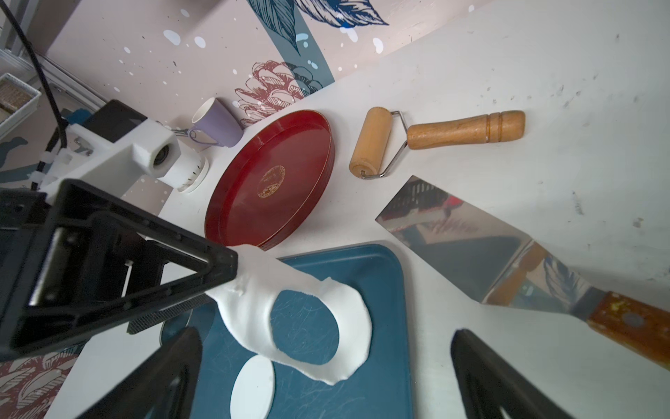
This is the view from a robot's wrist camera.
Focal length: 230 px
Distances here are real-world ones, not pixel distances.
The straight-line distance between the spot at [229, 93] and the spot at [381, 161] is 19.4 inches.
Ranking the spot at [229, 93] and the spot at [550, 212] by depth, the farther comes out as the spot at [229, 93].
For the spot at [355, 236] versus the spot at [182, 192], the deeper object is the spot at [182, 192].
